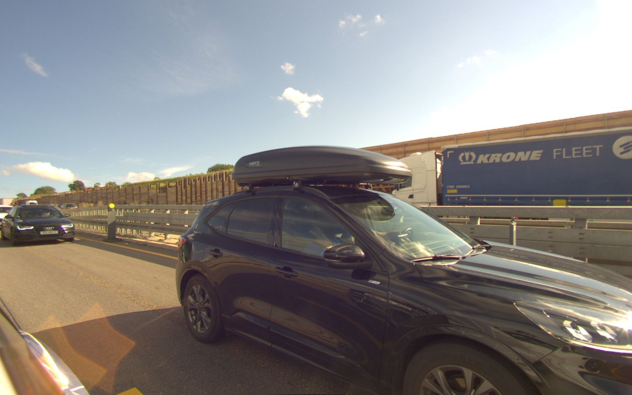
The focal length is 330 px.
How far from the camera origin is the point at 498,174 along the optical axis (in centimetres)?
1413

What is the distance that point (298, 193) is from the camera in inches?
114

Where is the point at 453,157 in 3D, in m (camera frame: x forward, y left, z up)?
(15.44, -6.70, 1.76)

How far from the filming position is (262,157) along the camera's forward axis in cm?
353

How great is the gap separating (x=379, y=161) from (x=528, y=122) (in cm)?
937

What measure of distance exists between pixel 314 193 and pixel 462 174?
13922mm

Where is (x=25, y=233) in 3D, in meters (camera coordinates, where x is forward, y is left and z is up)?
(12.02, 10.45, -1.31)

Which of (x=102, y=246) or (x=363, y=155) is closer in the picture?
(x=102, y=246)

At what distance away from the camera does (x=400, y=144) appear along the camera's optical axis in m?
23.2

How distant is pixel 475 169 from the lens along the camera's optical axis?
48.4 ft

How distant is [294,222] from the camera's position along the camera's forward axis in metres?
3.18

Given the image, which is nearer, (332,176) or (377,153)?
(332,176)

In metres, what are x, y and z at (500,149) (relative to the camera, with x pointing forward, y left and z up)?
(14.08, -8.13, 1.97)

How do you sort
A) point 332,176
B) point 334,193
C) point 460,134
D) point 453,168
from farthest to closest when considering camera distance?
point 460,134 > point 453,168 > point 334,193 > point 332,176

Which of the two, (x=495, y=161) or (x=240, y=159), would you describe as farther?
(x=495, y=161)

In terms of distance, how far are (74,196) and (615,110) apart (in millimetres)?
94065

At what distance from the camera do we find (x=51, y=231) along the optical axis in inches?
490

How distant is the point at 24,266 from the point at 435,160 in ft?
51.5

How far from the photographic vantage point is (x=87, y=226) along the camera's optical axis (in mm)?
20708

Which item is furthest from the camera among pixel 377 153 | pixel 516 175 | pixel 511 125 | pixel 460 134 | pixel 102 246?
pixel 377 153

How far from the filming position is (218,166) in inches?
159

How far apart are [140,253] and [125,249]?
1.36m

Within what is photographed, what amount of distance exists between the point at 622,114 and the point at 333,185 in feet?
63.8
